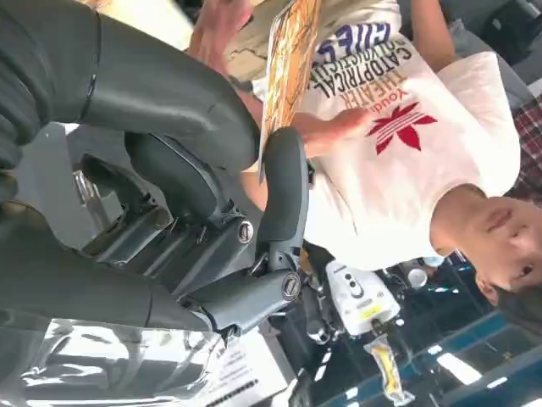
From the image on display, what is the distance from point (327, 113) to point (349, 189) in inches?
7.02

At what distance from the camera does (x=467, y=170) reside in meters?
0.706

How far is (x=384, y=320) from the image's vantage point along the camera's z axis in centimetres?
183.0

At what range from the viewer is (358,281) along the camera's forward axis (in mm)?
1855

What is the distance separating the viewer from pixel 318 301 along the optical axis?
1986mm

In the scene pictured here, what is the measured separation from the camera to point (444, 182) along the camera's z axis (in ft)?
2.300

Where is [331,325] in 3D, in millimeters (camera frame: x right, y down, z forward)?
(317, 640, 1920)

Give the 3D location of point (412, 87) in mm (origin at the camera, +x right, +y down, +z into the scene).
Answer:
(297, -243, 768)

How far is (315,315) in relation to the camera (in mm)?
1958

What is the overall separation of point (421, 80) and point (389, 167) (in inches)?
8.04

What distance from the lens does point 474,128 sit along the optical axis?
0.739 m

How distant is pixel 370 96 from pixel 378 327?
1398 mm

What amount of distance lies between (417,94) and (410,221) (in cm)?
27.2

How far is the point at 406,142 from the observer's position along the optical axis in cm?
74.4

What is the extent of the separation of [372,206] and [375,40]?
0.363 meters

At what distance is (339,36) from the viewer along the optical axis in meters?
0.778

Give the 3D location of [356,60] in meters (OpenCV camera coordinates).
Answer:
(0.188, -0.312, 0.801)

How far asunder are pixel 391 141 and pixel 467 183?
0.540ft
